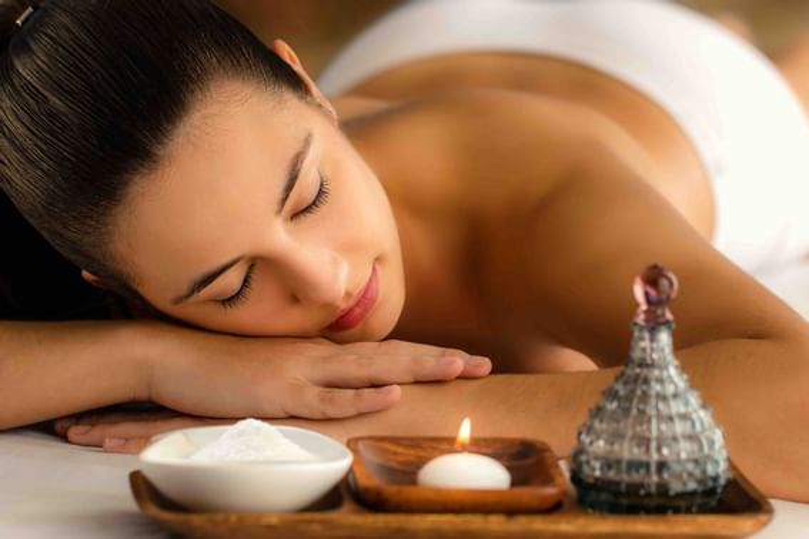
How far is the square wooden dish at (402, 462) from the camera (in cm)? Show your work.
Endpoints: (349, 475), (563, 473)
Real size ≈ 9.1 cm
Size in pixels = √((563 − 349)² + (475 − 473)²) = 214 px
Focal length ≈ 2280 px
Depth = focal length × real size ÷ size in pixels = 2280 × 9.1 ÷ 214 = 97.0 cm
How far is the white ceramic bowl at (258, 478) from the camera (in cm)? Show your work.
Endpoints: (139, 469), (349, 469)
Real size ≈ 8.8 cm
Size in pixels = 349 − 139 = 210 px
Depth = focal length × real size ÷ size in pixels = 2280 × 8.8 ÷ 210 = 95.5 cm
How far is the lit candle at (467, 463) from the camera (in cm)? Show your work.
Endpoints: (416, 476), (511, 476)
Real size ≈ 3.9 cm
Size in pixels = 511 − 416 = 95 px
Depth = focal length × real size ÷ size in pixels = 2280 × 3.9 ÷ 95 = 93.6 cm
